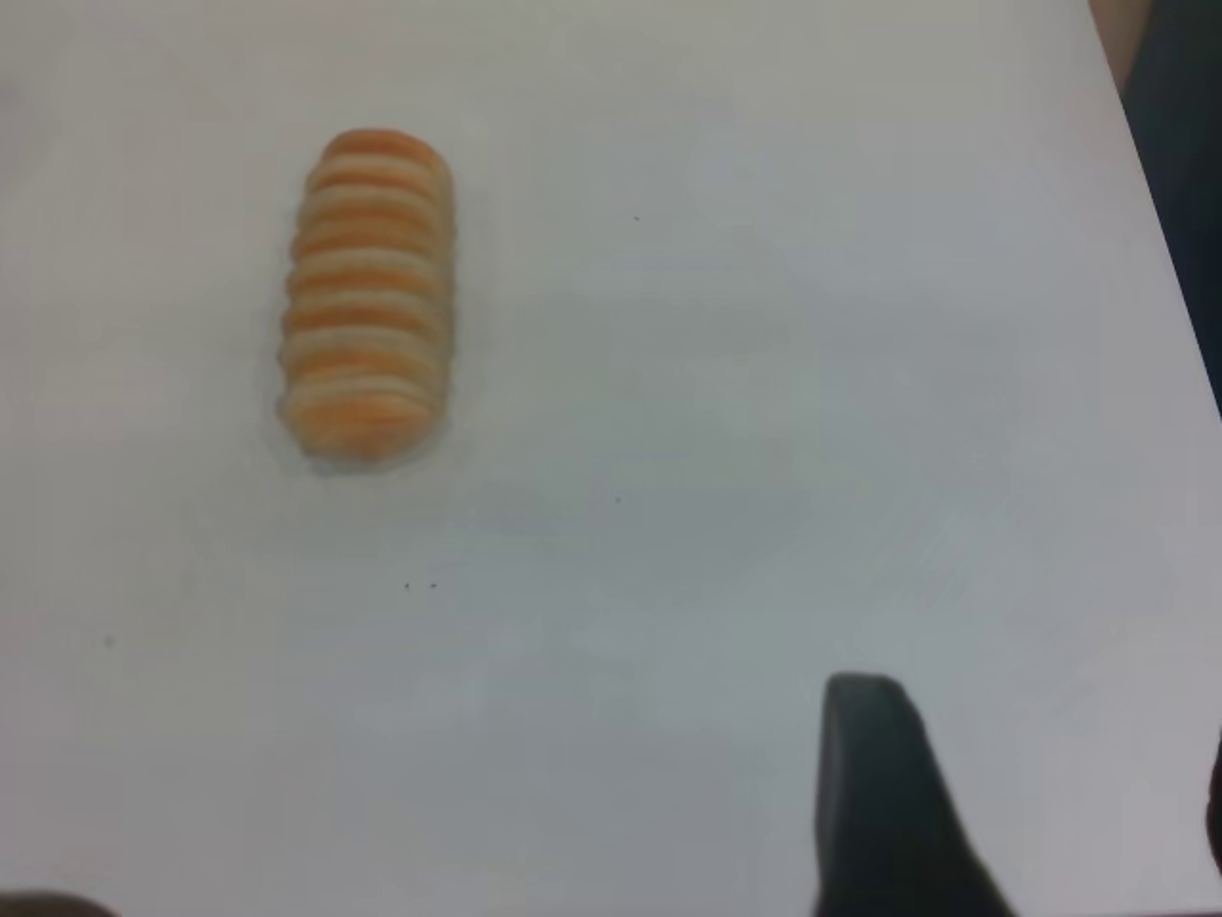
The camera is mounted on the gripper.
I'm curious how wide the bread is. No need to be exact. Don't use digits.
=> sixty-four millimetres
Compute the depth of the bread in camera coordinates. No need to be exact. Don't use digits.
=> four hundred forty millimetres
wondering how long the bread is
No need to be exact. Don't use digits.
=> one hundred thirty-nine millimetres
